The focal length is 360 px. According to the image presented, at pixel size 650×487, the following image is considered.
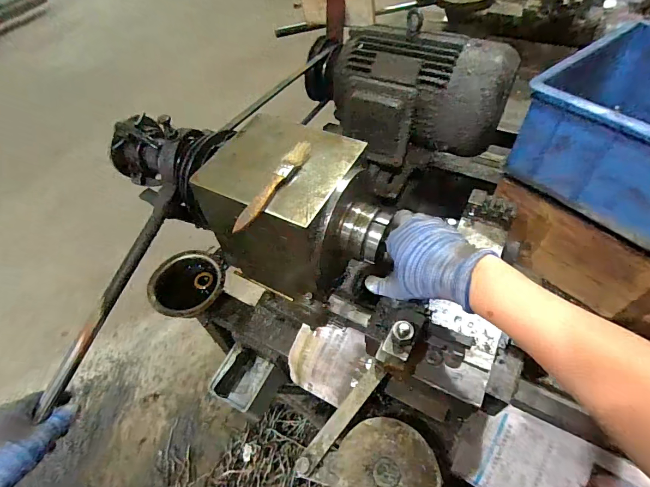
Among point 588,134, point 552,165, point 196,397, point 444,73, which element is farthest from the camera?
point 196,397

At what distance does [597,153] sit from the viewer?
46.6cm

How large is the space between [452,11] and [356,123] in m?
0.72

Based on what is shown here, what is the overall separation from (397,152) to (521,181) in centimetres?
20.2

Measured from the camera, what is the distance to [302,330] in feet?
2.01

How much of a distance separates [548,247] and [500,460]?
334 millimetres

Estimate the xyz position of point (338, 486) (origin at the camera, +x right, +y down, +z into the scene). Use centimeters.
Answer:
(1.3, 23.7, 35.6)

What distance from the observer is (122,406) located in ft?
4.25

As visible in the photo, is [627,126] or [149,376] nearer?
[627,126]

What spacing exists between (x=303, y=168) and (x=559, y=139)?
1.139 ft

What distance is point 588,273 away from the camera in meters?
0.58

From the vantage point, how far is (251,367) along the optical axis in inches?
26.06

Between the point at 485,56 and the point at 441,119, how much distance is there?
4.49 inches

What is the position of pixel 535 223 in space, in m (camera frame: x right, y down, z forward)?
(0.340, -0.033, 0.592)

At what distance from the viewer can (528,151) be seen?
0.53 m

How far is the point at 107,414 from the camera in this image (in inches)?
50.45

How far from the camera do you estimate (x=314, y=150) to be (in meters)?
0.45

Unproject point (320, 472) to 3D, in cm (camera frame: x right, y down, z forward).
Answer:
(-0.4, 22.8, 36.3)

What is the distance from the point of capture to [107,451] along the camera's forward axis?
1.23 metres

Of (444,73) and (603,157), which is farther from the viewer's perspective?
(444,73)

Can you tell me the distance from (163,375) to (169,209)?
1078 millimetres

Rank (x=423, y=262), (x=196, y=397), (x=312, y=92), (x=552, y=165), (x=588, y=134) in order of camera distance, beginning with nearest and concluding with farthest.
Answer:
1. (x=423, y=262)
2. (x=588, y=134)
3. (x=552, y=165)
4. (x=312, y=92)
5. (x=196, y=397)

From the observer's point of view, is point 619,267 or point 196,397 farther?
point 196,397
